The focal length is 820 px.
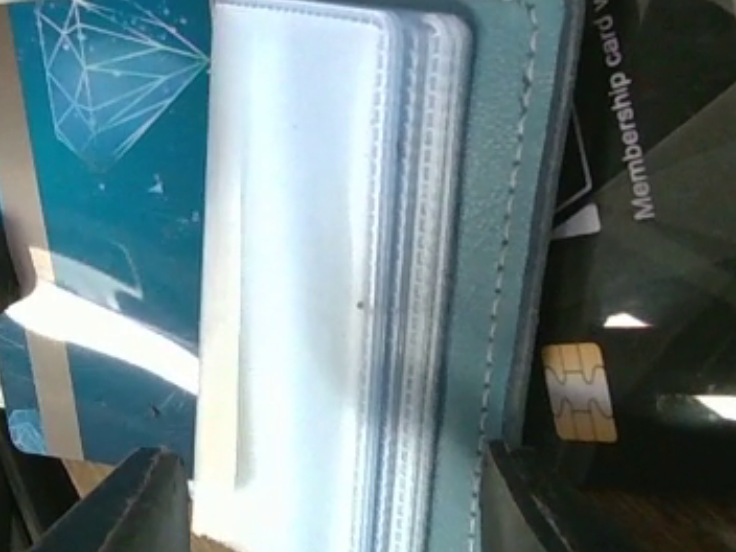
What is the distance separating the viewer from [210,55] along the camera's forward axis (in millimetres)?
122

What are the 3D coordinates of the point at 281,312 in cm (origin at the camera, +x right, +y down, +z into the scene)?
(-1.3, 0.5, 11.9)

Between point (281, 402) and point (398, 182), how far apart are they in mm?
44

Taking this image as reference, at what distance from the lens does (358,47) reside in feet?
0.315

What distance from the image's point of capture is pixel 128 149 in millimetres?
130

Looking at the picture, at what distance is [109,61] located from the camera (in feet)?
0.412

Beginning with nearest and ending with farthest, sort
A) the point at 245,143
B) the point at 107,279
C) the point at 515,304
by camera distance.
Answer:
the point at 515,304 < the point at 245,143 < the point at 107,279

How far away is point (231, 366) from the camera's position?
0.135 m

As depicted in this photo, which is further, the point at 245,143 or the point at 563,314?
the point at 245,143

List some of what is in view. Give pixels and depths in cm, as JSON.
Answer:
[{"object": "black card", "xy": [640, 118], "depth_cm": 8.4}, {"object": "blue credit card", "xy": [103, 180], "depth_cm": 13.4}]

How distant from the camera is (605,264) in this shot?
90 mm

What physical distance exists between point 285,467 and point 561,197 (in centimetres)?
6.1

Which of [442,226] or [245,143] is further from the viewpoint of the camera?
[245,143]

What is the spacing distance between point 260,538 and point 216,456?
1.5cm

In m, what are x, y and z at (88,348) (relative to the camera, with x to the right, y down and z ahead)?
(-0.050, 0.013, 0.144)

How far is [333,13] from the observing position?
0.323 ft

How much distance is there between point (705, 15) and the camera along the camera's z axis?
0.253ft

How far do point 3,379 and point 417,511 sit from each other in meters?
0.087
